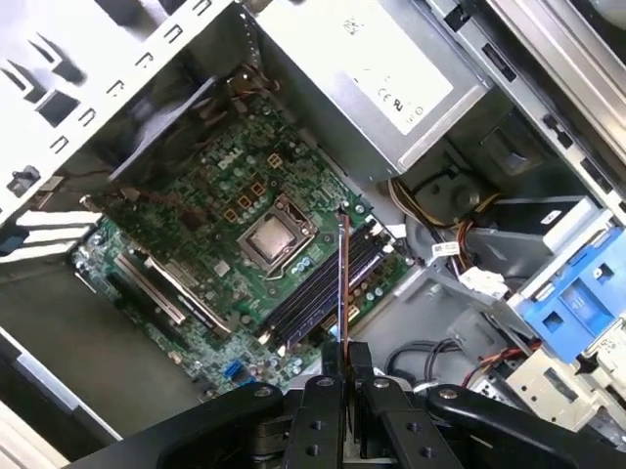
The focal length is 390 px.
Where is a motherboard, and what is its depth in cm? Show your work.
Location: (216, 254)
Opposite edges: (145, 333), (328, 163)
Size in the image = sqrt((328 - 145)^2 + (333 - 163)^2) = 250 px
Real size: about 24.6 cm
Distance = focal length * real size / size in the image = 390 * 24.6 / 250 = 38.4 cm
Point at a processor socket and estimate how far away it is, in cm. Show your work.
Location: (281, 234)
Opposite edges: (253, 260), (301, 212)
Size in the image = sqrt((301 - 253)^2 + (260 - 212)^2) = 68 px
Real size: about 6.7 cm
Distance = focal length * real size / size in the image = 390 * 6.7 / 68 = 38.4 cm
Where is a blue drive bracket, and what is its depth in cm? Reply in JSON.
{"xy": [585, 302], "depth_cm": 24.3}
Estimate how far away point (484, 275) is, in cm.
28.1
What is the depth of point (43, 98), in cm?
33.0
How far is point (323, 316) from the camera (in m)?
0.370
